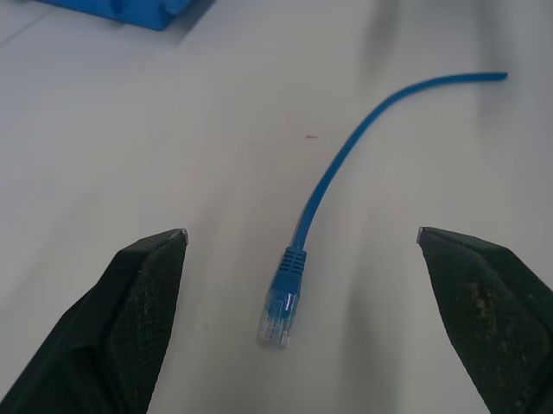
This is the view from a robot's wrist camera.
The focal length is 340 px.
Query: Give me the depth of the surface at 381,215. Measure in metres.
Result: Roughly 0.169 metres
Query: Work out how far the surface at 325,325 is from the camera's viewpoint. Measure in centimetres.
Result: Roughly 14.1 centimetres
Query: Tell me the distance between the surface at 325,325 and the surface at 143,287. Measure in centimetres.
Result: Roughly 9.2 centimetres
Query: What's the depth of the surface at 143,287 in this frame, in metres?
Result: Roughly 0.070 metres
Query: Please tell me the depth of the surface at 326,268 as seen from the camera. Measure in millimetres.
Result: Roughly 154 millimetres
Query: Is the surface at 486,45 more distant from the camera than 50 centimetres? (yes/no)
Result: No
